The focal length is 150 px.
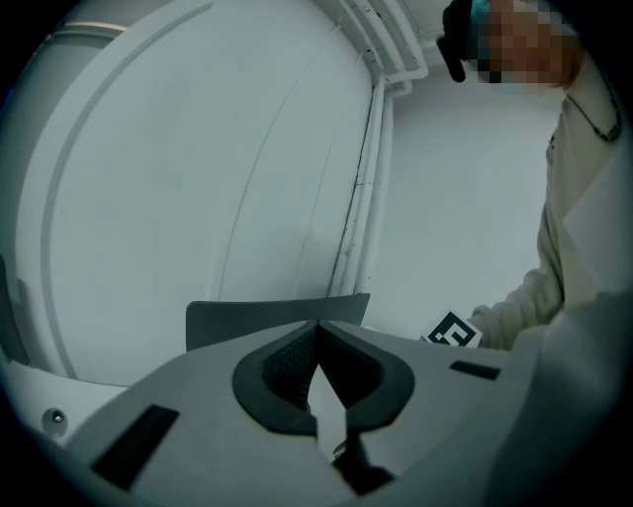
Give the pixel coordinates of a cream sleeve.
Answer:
(520, 302)

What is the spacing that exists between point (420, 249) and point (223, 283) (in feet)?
3.470

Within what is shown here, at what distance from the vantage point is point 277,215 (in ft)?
1.513

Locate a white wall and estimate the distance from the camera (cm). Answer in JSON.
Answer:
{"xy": [198, 149], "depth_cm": 25.7}

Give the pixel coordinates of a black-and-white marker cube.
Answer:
(454, 332)

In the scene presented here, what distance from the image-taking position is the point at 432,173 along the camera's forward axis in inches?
33.90

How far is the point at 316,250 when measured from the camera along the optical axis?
0.623 meters

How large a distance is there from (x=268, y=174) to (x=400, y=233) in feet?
2.950

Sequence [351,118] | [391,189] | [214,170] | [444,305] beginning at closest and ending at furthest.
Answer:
[214,170], [351,118], [444,305], [391,189]

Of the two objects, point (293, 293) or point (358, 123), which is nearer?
point (293, 293)

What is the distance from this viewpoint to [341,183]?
2.225 feet

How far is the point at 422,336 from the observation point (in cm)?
18.3

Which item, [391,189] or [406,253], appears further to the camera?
[391,189]

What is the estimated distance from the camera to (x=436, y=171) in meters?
0.845

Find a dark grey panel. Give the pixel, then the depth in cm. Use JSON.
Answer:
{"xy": [246, 319], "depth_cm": 31.3}

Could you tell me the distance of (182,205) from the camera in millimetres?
266

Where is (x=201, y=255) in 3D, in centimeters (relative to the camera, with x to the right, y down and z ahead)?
(-28.7, 1.1, 31.7)

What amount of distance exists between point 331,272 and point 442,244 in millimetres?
740

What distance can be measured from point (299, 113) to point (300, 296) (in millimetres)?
713

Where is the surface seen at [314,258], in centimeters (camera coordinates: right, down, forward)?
(-1.2, 3.2, 62.4)

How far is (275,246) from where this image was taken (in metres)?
0.477
